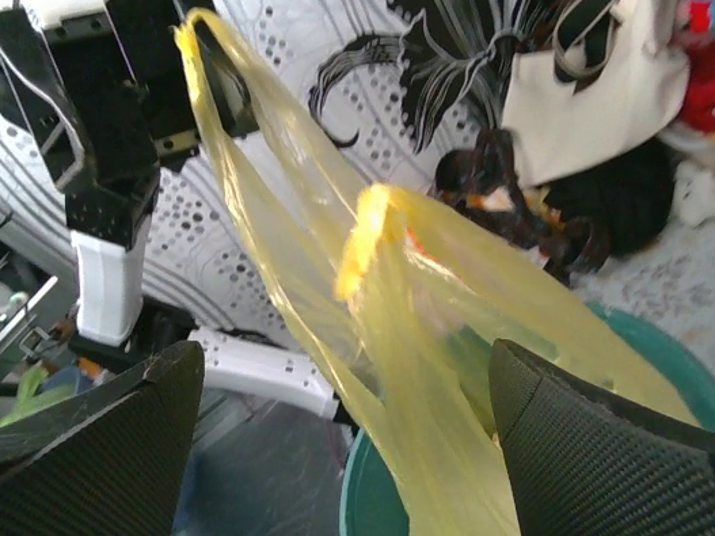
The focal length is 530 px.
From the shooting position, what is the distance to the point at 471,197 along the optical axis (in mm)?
853

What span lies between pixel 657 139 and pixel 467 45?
316 mm

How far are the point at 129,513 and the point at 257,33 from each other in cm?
74.8

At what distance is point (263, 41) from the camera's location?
745 mm

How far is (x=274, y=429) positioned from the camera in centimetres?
89.4

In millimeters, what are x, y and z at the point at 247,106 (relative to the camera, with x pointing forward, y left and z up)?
(276, 58, 84)

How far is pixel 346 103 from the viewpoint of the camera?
0.825 m

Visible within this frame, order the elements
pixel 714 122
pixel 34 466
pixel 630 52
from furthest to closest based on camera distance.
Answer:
1. pixel 630 52
2. pixel 714 122
3. pixel 34 466

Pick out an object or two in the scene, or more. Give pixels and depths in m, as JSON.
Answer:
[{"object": "cream tote", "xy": [588, 71], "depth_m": 0.746}]

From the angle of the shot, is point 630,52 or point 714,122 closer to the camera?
point 714,122

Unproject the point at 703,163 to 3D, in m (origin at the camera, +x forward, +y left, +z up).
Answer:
(0.651, -0.422, 0.127)

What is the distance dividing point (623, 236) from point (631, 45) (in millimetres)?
235

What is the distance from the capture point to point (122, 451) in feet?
0.309

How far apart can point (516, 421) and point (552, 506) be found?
0.024 metres

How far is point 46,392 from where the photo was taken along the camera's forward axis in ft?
2.834

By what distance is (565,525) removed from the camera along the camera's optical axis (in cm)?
9.5

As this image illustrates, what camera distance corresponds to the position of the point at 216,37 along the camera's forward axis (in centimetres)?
26.8

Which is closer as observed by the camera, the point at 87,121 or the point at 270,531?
the point at 87,121
